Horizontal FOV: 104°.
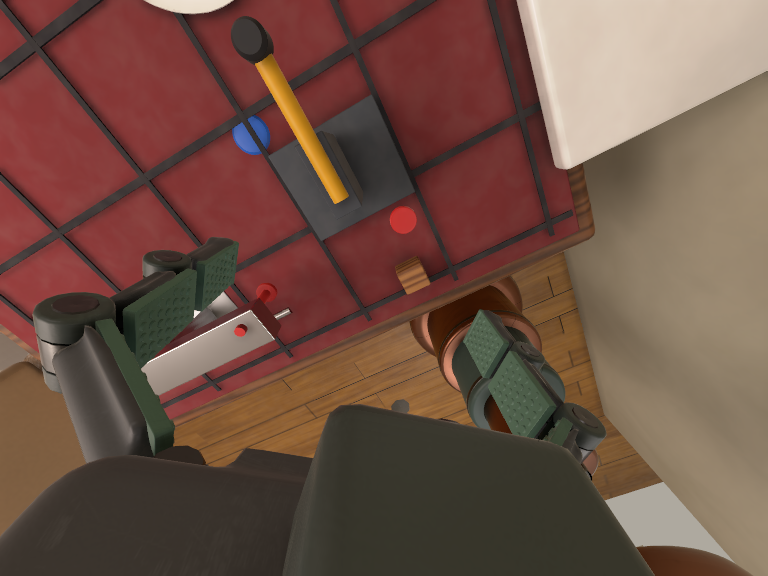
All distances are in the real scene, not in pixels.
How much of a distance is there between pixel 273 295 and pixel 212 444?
1.86m

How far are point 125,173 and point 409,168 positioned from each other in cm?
47.6

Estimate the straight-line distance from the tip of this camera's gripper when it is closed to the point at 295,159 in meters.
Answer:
0.40

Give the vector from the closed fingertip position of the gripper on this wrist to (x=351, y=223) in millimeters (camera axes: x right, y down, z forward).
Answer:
(-45, -119, 361)

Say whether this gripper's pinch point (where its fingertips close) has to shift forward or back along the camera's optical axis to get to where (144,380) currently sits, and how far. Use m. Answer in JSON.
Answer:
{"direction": "back", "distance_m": 0.102}

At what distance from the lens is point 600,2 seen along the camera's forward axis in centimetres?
39.4

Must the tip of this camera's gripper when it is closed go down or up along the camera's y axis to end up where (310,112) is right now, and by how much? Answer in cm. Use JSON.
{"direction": "up", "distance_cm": 28.4}

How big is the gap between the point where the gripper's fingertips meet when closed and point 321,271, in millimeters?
437

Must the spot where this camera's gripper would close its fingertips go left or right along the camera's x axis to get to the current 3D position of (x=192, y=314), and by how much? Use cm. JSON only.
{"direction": "left", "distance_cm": 6.8}

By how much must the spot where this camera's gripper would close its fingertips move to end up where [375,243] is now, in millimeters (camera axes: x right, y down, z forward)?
(-4, -90, 402)

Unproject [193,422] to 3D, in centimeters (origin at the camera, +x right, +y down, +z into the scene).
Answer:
(-113.8, 80.3, 178.5)

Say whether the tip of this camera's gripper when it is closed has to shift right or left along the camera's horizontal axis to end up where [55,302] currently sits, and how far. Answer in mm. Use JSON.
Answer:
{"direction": "left", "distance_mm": 75}

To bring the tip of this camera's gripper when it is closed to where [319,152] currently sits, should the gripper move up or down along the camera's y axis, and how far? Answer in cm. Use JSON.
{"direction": "up", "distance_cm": 16.6}

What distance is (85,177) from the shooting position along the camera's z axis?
499 millimetres

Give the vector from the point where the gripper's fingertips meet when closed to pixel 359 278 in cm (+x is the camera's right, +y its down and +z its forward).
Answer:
(-3.7, -2.4, 43.1)

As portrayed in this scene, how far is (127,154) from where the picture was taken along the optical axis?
0.48 m

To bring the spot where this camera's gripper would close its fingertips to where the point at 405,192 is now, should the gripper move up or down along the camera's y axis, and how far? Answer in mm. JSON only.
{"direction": "up", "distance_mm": 169}

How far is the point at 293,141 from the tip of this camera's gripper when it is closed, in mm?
404

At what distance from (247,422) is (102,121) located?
1.76 metres

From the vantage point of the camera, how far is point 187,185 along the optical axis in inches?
20.18
